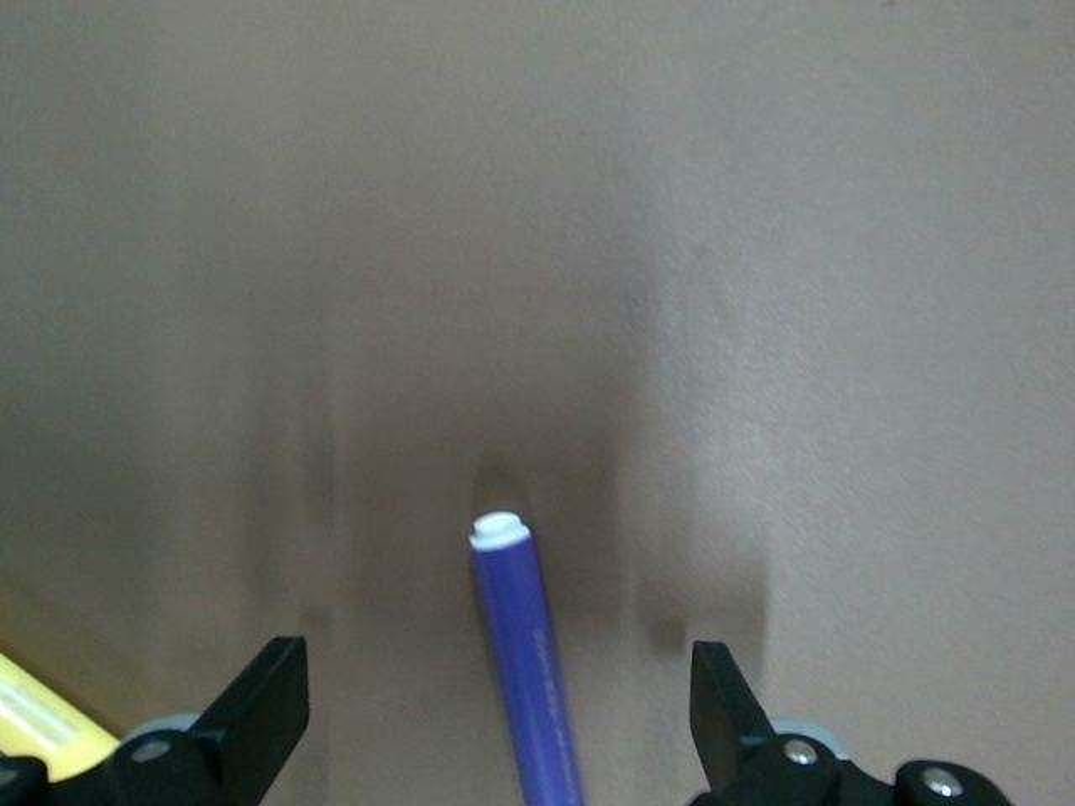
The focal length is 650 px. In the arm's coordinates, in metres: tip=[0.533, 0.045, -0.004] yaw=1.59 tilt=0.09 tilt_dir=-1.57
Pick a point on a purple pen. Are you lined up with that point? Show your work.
Purple pen: pixel (501, 544)
Where the gripper would land: (501, 656)
Error right in the picture ≈ 0.002 m
Error up in the picture ≈ 0.029 m
Picture right, in the arm's axes = (cos(yaw), sin(yaw)) = (cos(1.59), sin(1.59)) = (-0.019, 1.000)
Picture up, in the arm's axes = (-sin(yaw), cos(yaw)) = (-1.000, -0.019)
Move = error right × picture right + error up × picture up = 0.002 × (-0.019, 1.000) + 0.029 × (-1.000, -0.019) = (-0.029, 0.001) m
Target = tip + move = (0.533, 0.045) + (-0.029, 0.001) = (0.504, 0.046) m
Length of the move = √((-0.029)² + 0.001²) = 0.029 m
Lined up (within 0.02 m)? 0.029 ≥ 0.02, so no
